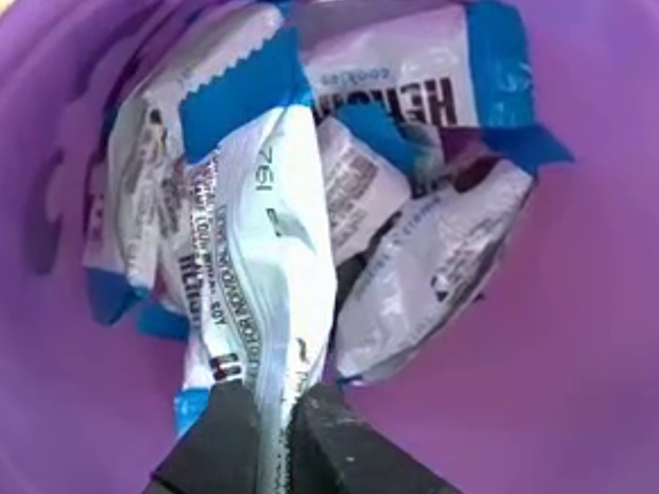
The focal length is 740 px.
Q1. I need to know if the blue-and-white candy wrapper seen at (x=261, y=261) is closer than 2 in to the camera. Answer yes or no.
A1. no

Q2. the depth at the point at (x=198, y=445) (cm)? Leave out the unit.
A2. 8.2

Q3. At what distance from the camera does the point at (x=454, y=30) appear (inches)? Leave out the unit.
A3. 6.3

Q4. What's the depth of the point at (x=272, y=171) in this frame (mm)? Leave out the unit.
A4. 106

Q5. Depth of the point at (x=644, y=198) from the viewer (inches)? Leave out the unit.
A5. 6.0

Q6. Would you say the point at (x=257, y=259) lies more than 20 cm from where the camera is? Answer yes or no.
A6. no

